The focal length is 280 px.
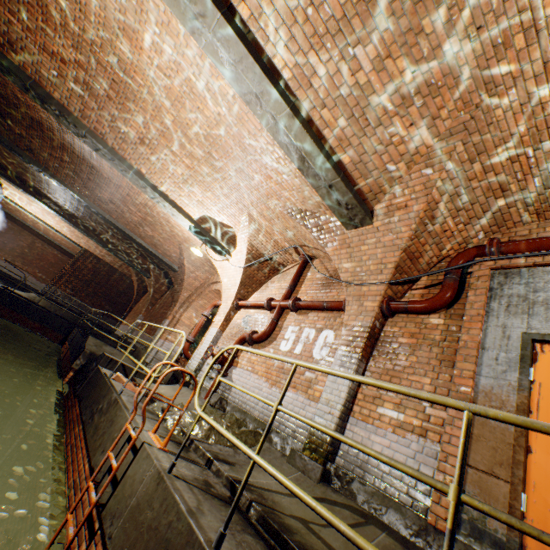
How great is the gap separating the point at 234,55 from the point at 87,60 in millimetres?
3833

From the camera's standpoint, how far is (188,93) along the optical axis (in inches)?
189

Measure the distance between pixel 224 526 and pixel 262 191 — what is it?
18.3 ft

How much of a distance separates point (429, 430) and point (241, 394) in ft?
12.7

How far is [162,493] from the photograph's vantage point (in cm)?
232

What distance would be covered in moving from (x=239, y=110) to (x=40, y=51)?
182 inches

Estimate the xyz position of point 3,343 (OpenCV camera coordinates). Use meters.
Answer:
(-14.26, 3.58, 14.42)

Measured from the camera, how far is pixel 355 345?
4.53 m

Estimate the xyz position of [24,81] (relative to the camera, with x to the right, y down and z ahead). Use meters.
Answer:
(-5.45, -4.21, 5.98)

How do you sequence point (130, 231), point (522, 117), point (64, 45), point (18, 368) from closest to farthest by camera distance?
1. point (522, 117)
2. point (64, 45)
3. point (130, 231)
4. point (18, 368)

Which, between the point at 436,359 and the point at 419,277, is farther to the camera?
the point at 419,277

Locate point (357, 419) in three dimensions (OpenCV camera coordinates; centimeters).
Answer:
(119, 210, 399)

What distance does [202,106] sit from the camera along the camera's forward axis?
4898 millimetres

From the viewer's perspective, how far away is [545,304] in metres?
3.24

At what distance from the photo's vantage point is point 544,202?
12.2ft

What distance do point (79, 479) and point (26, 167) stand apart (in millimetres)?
13699

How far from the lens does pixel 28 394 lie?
40.8 feet

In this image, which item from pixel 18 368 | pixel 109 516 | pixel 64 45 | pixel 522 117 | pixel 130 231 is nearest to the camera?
pixel 109 516

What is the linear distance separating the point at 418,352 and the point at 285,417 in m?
2.51

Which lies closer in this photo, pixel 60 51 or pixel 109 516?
pixel 109 516

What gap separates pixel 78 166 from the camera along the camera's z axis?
9344 millimetres

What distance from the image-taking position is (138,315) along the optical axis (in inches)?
690

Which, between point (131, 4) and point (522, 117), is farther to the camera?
point (131, 4)
